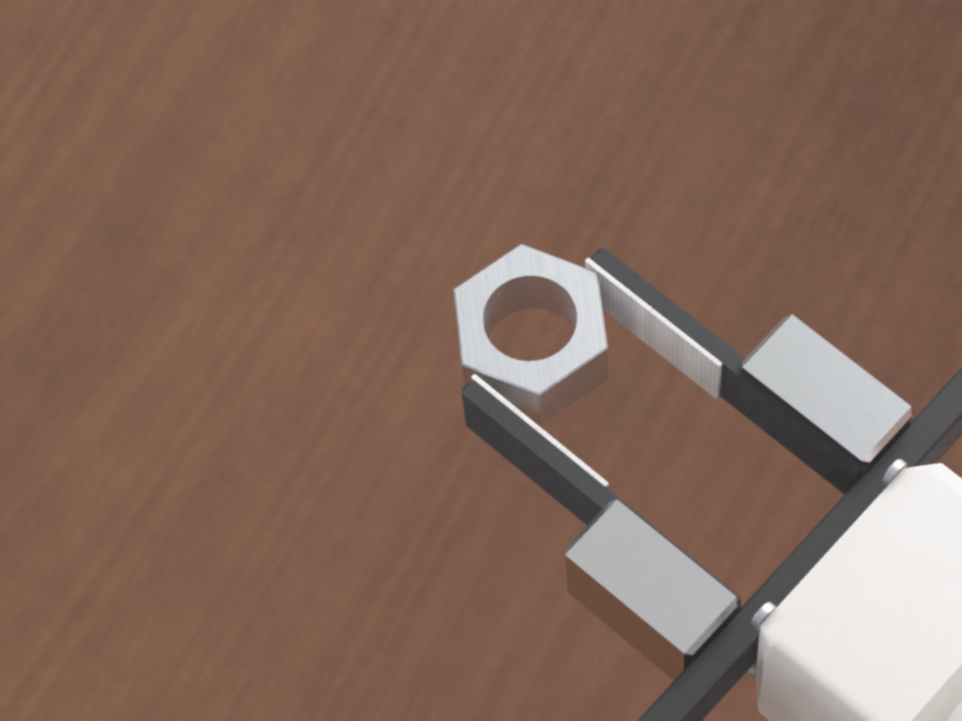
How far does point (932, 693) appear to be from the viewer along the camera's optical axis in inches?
19.64

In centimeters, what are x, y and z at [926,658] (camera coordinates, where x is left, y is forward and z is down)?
(-7.2, 50.1, 4.9)

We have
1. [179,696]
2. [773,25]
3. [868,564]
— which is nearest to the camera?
[868,564]

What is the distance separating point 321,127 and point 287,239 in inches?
2.24

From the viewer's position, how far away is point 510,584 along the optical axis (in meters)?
1.315

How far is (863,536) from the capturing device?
0.512m

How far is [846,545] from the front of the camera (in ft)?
1.682

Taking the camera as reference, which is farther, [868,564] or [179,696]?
[179,696]

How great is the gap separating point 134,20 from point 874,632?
0.960 meters

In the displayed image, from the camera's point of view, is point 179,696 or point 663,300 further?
point 179,696

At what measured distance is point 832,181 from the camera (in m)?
1.378

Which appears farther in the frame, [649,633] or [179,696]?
[179,696]

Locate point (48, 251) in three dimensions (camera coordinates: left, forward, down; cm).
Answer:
(19.3, 137.5, -4.9)

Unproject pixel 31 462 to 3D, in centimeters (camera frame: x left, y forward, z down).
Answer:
(19.5, 134.0, 4.4)

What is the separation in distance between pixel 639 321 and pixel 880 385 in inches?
1.80

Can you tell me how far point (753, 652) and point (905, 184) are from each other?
878mm

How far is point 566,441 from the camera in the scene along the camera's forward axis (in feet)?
4.388

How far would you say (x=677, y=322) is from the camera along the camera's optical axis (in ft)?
1.768

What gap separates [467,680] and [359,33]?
1.014ft

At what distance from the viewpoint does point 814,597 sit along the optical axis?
507 mm

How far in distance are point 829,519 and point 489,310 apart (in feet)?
0.236

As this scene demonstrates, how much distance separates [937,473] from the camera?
0.515 meters

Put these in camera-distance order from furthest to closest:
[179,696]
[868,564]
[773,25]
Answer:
[773,25], [179,696], [868,564]
